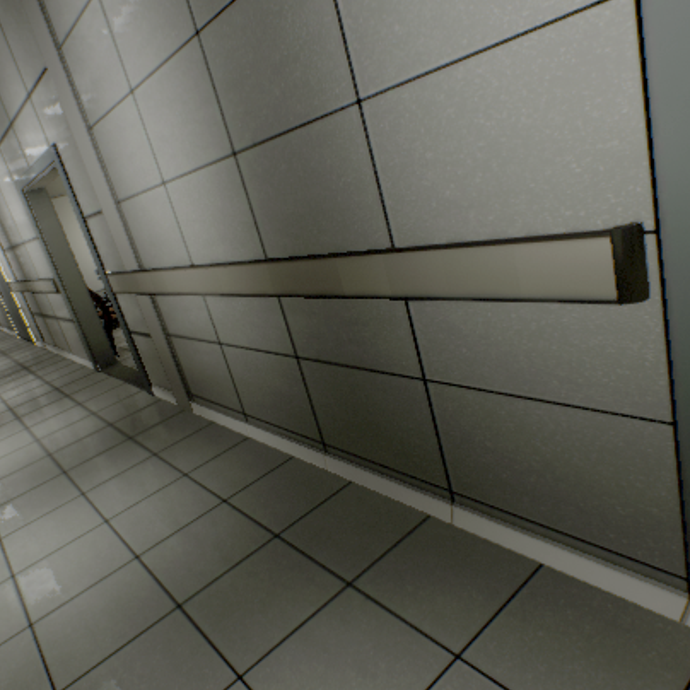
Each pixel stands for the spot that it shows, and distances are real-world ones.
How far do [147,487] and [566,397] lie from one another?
2.47m

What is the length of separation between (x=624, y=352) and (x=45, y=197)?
5811 millimetres

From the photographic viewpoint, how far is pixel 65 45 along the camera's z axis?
3217mm

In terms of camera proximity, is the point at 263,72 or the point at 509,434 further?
the point at 263,72

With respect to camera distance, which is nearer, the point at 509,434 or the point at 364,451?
the point at 509,434

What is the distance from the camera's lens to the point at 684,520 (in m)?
1.49

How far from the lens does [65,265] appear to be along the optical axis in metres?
5.68

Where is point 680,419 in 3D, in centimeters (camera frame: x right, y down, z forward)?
(80, 18, 139)

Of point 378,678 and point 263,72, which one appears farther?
point 263,72

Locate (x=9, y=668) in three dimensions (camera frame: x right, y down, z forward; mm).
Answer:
(-1323, 1273, 2034)

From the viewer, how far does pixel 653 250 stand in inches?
51.4

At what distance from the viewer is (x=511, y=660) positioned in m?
1.63

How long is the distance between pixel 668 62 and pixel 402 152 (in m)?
0.74

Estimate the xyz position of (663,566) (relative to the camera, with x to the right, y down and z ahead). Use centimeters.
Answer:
(89, 63, 163)

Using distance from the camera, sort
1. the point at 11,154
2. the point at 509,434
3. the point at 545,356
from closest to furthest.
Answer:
the point at 545,356 → the point at 509,434 → the point at 11,154

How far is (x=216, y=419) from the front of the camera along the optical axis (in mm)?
3805

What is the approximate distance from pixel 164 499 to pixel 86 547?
0.46 m

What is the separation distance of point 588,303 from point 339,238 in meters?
0.96

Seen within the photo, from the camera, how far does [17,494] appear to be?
3515mm

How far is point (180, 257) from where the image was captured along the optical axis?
3.21 meters

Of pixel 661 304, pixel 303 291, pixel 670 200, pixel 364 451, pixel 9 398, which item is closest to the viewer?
pixel 670 200

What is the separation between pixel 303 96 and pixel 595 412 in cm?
139

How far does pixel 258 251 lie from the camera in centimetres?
254
